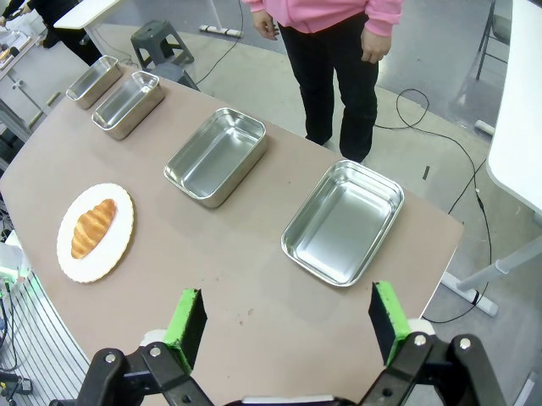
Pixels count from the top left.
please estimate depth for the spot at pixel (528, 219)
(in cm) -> 114.3
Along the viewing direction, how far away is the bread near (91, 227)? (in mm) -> 541
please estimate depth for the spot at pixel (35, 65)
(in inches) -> 105.1
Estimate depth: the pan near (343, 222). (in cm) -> 48.1
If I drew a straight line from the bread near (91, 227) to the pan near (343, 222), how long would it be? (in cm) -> 47.9
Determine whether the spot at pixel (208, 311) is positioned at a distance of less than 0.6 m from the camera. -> yes
